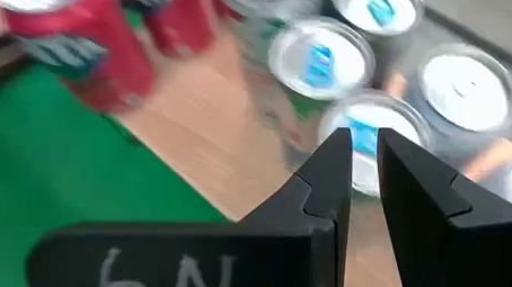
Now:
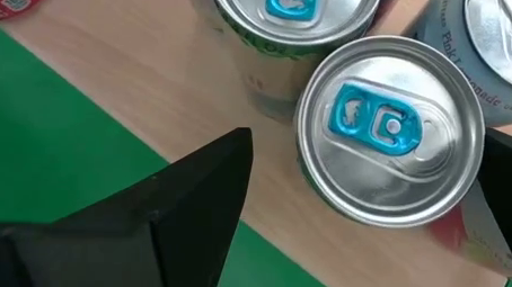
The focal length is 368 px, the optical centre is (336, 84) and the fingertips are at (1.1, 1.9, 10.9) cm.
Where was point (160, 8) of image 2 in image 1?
[222, 103]
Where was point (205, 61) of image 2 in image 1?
[250, 139]
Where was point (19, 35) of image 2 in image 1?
[128, 123]
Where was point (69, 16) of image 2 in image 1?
[164, 110]
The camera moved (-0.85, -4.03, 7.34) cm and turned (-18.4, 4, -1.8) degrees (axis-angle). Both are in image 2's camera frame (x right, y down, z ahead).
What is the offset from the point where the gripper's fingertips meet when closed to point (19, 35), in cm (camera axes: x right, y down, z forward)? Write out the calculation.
Same point in image 1: (128, 123)
Lens distortion: small
Corrected for the turn = (128, 123) rotated by (18.4, -4, 1.8) degrees = (88, -5)
Disparity in x = 88 − 19 = 69 px
Pixels from centre = 88 − 336 = -248 px
Depth = (focal length × move right − pixels from centre × move ahead) / disparity = (368 × (-0.85) − (-248) × 7.34) / 69 = (-312.8 − (-1820.32)) / 69 = 1507.52 / 69 = 21.8 cm
Right of the camera ≈ -19.1 cm
Down from the camera ≈ -3.0 cm
From the fingertips = (right, down, depth) − fingertips = (-19.1, -3.0, 21.8) − (1.1, 1.9, 10.9) = (-20.2, -4.9, 10.9) cm
Is that point where the fingertips would close? no
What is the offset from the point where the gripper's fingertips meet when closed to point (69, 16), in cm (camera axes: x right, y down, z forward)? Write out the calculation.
Same point in image 1: (164, 110)
Lens distortion: small
Corrected for the turn = (164, 110) rotated by (18.4, -4, 1.8) degrees = (126, -18)
Disparity in x = 126 − 69 = 57 px
Pixels from centre = 126 − 336 = -210 px
Depth = (focal length × move right − pixels from centre × move ahead) / disparity = (368 × (-0.85) − (-210) × 7.34) / 57 = (-312.8 − (-1541.4)) / 57 = 1228.6 / 57 = 21.6 cm
Right of the camera ≈ -15.9 cm
Down from the camera ≈ -4.1 cm
From the fingertips = (right, down, depth) − fingertips = (-15.9, -4.1, 21.6) − (1.1, 1.9, 10.9) = (-17.0, -6.0, 10.7) cm
Is that point where the fingertips would close? no
